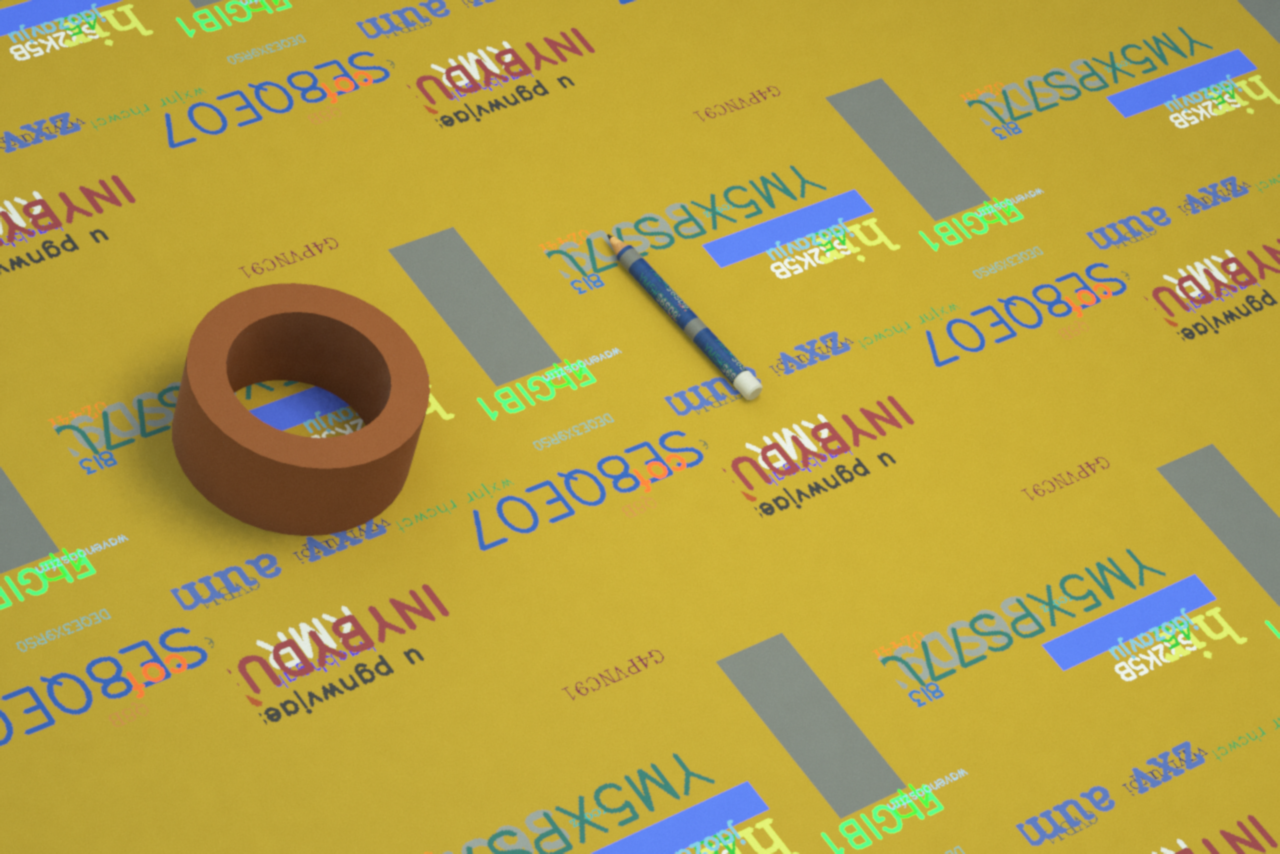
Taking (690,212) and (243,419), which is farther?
(690,212)

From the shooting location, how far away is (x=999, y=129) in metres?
2.05

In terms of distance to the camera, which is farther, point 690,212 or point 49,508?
point 690,212

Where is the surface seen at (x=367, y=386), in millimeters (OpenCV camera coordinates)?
(-127, -19, 1797)

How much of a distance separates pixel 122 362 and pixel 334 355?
0.10 m

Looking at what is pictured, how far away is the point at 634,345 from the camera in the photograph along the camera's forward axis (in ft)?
6.18

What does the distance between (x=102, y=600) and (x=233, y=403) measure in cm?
10.7

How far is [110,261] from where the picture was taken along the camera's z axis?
1841 millimetres

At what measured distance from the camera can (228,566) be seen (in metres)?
1.74

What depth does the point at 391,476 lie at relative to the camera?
1.76 m

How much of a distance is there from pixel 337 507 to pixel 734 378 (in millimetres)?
231

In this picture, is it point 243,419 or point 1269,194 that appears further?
point 1269,194

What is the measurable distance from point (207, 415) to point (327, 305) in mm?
93

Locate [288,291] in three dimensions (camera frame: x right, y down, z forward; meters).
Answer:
(-0.163, -0.063, 1.788)

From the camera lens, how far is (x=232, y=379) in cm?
179.2

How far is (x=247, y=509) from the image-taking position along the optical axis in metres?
1.75

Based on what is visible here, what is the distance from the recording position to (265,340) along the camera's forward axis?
1.79 metres

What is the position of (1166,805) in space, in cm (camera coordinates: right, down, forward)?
(24.1, 17.3, 177.1)

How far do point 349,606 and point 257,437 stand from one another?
87 mm

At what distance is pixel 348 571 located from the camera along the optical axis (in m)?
1.75

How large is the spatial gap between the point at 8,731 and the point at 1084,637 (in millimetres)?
512
